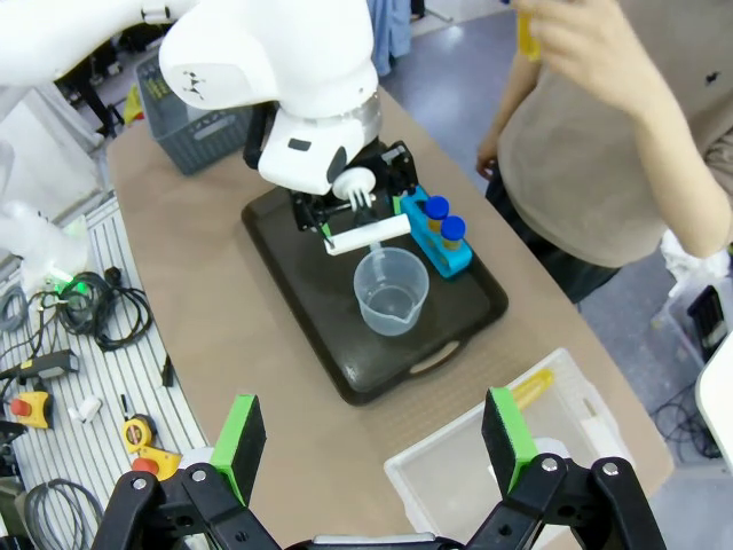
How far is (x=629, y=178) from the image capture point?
19.37 inches

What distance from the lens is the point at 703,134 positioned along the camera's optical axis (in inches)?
14.37

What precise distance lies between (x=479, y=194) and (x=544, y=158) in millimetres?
136

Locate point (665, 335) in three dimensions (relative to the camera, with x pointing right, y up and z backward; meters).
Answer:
(1.272, -0.220, -1.447)

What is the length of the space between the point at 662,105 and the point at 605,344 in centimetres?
144.1

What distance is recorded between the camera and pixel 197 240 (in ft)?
2.297

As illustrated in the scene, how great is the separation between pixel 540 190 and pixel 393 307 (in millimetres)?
317

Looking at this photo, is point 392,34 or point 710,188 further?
point 392,34

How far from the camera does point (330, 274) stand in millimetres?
655

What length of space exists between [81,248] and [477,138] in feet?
5.567

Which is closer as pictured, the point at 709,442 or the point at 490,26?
the point at 709,442

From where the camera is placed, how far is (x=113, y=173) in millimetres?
780

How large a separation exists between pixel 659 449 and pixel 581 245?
0.370 metres

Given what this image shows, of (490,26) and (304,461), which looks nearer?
(304,461)

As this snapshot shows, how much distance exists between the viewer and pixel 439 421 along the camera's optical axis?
0.566 meters

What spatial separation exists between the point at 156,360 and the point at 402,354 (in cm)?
50.7

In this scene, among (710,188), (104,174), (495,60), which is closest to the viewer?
(710,188)

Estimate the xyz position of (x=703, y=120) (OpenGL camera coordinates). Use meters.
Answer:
(0.406, 0.196, -0.355)

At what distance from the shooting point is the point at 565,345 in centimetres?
59.4

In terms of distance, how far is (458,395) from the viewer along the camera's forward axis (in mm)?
577

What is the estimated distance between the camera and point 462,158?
181.2cm

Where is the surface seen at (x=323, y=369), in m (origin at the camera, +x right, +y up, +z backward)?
(-0.065, -0.127, -0.604)

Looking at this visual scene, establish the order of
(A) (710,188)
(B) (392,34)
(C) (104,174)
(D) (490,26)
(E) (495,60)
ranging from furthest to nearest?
(D) (490,26) > (E) (495,60) > (C) (104,174) > (B) (392,34) > (A) (710,188)
